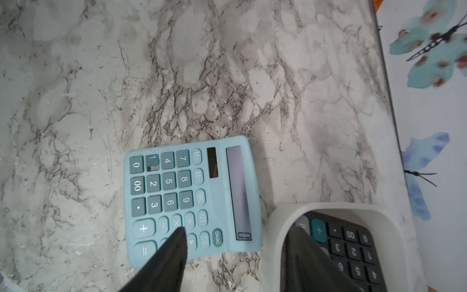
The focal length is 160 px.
**Question:** If the black calculator at pixel <344, 239> and the light blue calculator at pixel <190, 186> swapped places, which way would the black calculator at pixel <344, 239> have to move across the image, left or right?
a) right
b) left
**Answer:** b

**Question:** In a mirrored, selfie-style preview of this shot, which way from the black calculator at pixel <344, 239> is the light blue calculator at pixel <190, 186>: left or right?
a) left
b) right
**Answer:** b

**Question:** Moving your eyes upward from the bottom of the picture, which do you hit first: the light blue calculator at pixel <190, 186> or the black calculator at pixel <344, 239>?
a) the black calculator
b) the light blue calculator
**Answer:** a

**Question:** Which of the light blue calculator at pixel <190, 186> or the black calculator at pixel <344, 239> leaves more empty space between itself and the top of the image?
a) the black calculator
b) the light blue calculator
**Answer:** a

